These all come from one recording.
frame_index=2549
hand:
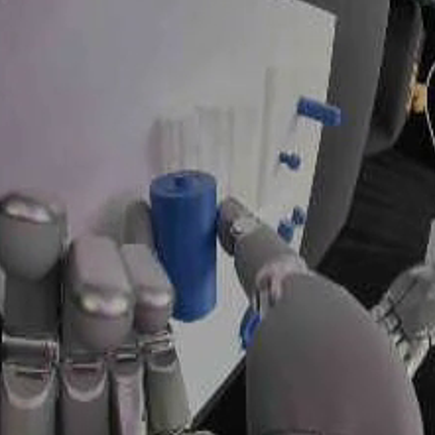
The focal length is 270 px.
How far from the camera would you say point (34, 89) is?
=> 9.0 centimeters
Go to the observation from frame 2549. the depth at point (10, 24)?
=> 7.4 centimeters
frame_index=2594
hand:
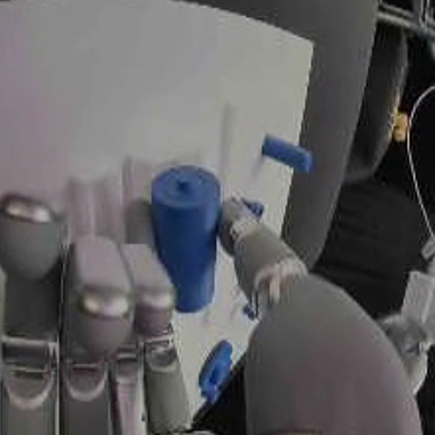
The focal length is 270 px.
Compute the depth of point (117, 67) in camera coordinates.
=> 11.2 centimeters
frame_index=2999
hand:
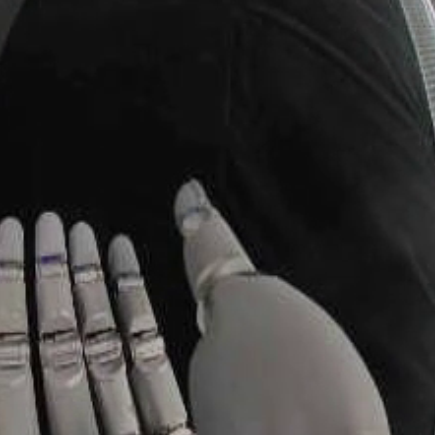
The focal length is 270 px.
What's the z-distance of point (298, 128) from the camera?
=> 81.9 centimeters
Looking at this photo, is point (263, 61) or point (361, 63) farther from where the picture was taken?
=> point (361, 63)
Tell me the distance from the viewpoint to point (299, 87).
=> 87.4 centimeters
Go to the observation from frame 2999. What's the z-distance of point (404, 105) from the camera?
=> 108.3 centimeters
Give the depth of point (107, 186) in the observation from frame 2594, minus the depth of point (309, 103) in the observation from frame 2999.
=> -74.3 centimeters
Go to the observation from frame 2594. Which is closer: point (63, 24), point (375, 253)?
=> point (63, 24)
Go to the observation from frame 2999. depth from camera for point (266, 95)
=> 81.4 centimeters
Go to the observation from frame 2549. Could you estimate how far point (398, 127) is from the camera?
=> 125.6 centimeters
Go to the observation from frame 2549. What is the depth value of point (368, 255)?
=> 126.1 centimeters
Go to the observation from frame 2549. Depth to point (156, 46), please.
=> 13.0 centimeters
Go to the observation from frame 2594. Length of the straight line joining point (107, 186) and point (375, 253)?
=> 174.1 centimeters
